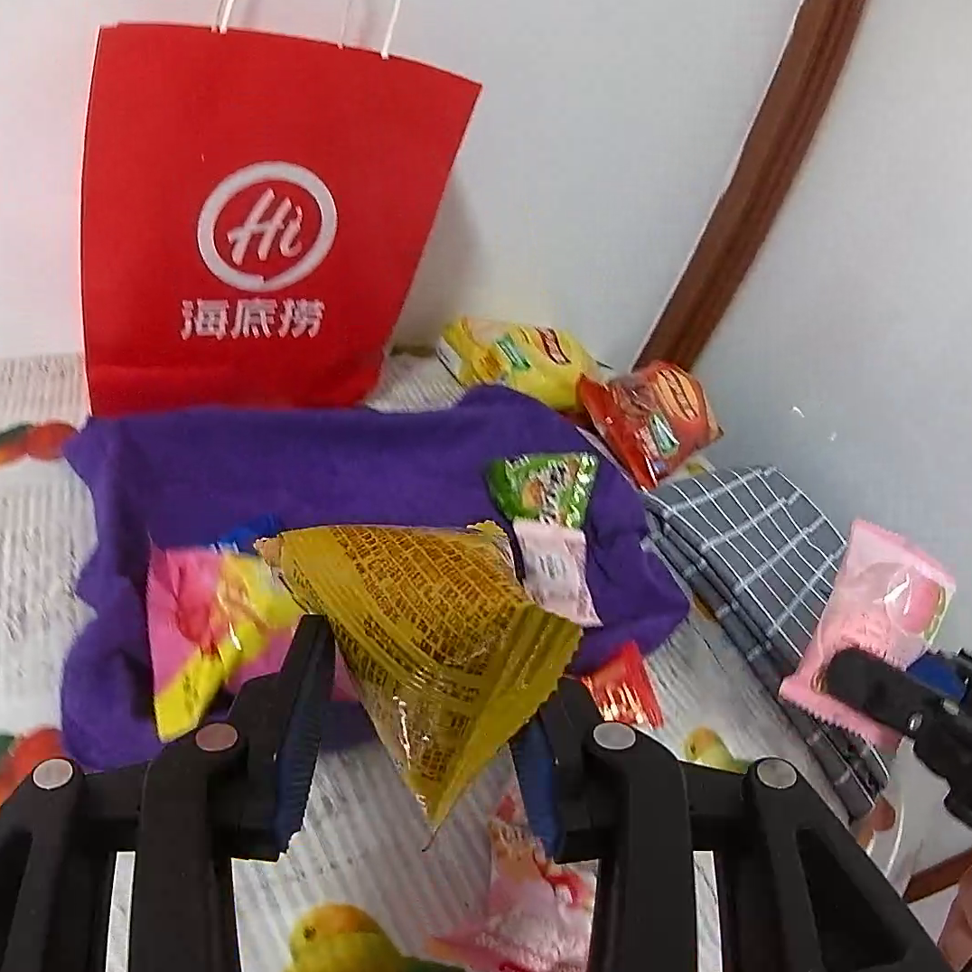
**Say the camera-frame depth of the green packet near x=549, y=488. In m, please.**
roughly 0.375 meters

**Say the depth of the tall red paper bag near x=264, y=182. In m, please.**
roughly 0.273 meters

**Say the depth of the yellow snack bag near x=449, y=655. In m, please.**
roughly 0.088 meters

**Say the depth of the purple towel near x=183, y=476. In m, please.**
roughly 0.326 meters

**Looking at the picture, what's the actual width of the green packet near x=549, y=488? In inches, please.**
roughly 1.8 inches

